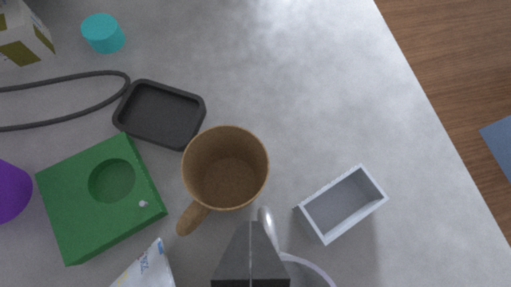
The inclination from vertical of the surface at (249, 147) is 5 degrees.
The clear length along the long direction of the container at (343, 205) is 7.0 cm.
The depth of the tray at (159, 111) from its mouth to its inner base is 1.0 cm.
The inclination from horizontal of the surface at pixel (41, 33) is 90 degrees.
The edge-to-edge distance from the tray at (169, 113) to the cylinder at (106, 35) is 6.4 cm.
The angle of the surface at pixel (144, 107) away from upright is 90 degrees.
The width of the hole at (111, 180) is 4.4 cm.
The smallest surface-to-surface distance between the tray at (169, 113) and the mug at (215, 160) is 2.9 cm.
